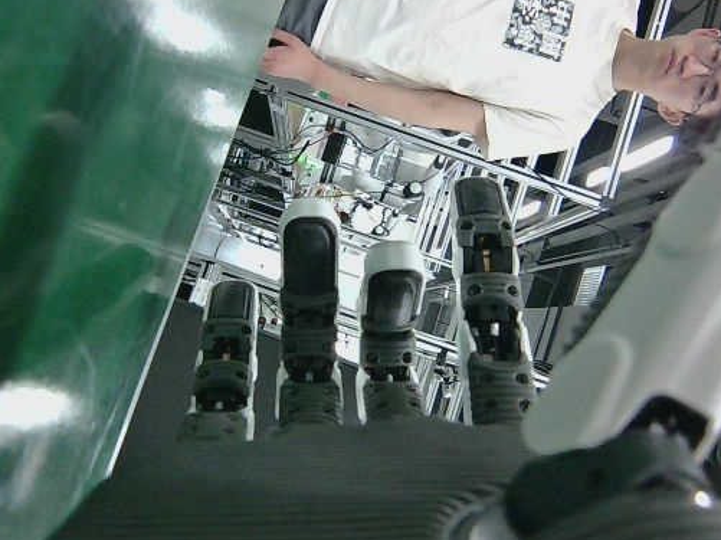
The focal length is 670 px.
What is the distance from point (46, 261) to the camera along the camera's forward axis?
0.398 feet

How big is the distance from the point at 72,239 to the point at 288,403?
9.9 cm

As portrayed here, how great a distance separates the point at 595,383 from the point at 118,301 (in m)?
0.123

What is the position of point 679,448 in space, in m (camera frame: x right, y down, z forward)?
(0.050, 0.028, 0.107)

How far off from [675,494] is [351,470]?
62 millimetres

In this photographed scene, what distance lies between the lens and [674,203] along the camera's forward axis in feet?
0.417

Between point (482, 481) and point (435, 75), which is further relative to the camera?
point (435, 75)

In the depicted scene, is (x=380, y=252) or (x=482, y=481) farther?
(x=380, y=252)

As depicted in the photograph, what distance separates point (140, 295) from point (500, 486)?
116 millimetres

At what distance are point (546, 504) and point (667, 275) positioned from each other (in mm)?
43

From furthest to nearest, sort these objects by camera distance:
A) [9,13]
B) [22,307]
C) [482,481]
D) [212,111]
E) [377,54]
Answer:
[377,54], [212,111], [482,481], [22,307], [9,13]

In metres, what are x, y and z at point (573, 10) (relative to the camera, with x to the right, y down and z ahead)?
(0.433, -0.528, 1.363)

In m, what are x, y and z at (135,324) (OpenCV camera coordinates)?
(-0.066, 0.016, 0.194)

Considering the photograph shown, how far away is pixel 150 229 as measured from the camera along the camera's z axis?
0.179 m

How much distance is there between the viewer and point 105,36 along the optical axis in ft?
0.368

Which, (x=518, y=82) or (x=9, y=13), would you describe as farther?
(x=518, y=82)

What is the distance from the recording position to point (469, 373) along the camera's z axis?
199 millimetres

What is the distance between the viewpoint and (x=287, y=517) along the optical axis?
0.122 meters

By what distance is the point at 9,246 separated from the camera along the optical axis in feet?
0.347

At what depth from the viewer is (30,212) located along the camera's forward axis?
0.108 m

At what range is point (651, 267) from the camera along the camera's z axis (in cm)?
11.6

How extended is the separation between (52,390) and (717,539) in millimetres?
132

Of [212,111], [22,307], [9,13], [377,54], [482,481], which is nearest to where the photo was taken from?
[9,13]
